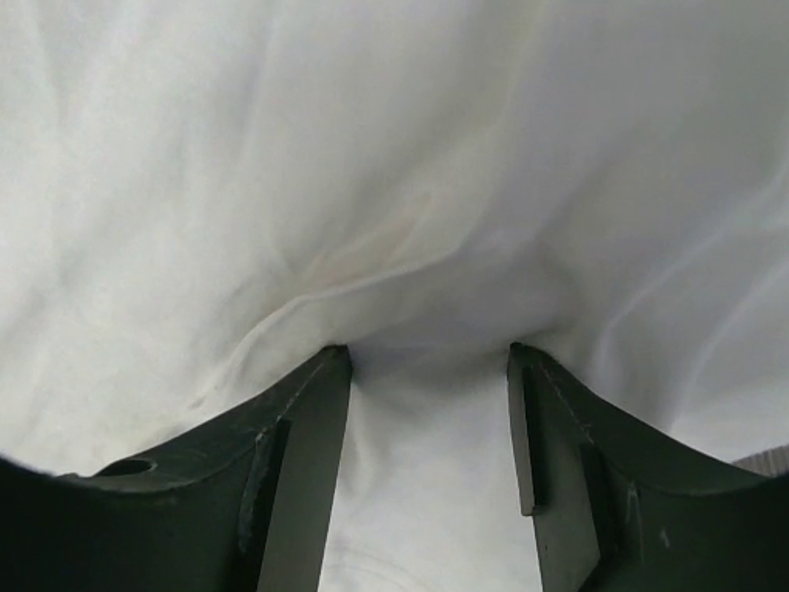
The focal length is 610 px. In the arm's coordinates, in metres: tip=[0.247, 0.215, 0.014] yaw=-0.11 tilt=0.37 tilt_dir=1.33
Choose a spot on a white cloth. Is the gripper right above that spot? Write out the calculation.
White cloth: pixel (623, 143)
Going straight down, the gripper lands at: (425, 351)
Gap right in the picture ≈ 0.044 m
Gap up in the picture ≈ 0.052 m
Picture right, in the arm's axes = (cos(yaw), sin(yaw)) = (cos(-0.11), sin(-0.11)) = (0.994, -0.110)
Picture up, in the arm's axes = (-sin(yaw), cos(yaw)) = (0.110, 0.994)
Move = gap right * picture right + gap up * picture up = 0.044 * (0.994, -0.110) + 0.052 * (0.110, 0.994) = (0.049, 0.047) m
New position = tip + move = (0.247, 0.215) + (0.049, 0.047) = (0.296, 0.262) m
Distance to move = sqrt(0.049^2 + 0.047^2) = 0.068 m
Lined up (within 0.02 m)? 0.068 >= 0.02, so no
